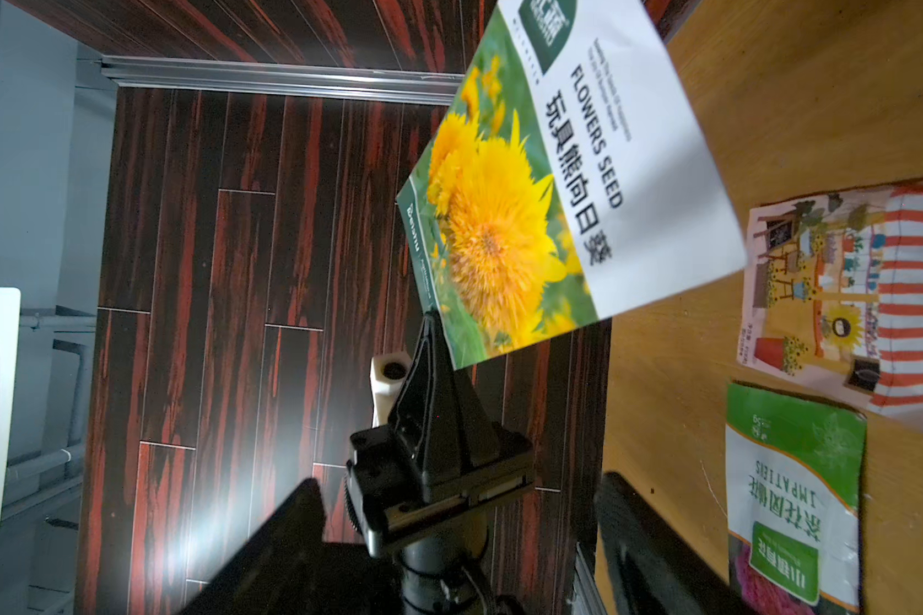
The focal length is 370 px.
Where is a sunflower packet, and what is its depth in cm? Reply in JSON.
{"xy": [567, 214], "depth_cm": 11.5}
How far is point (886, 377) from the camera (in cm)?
19.0
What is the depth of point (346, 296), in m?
0.682
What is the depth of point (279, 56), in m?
0.622
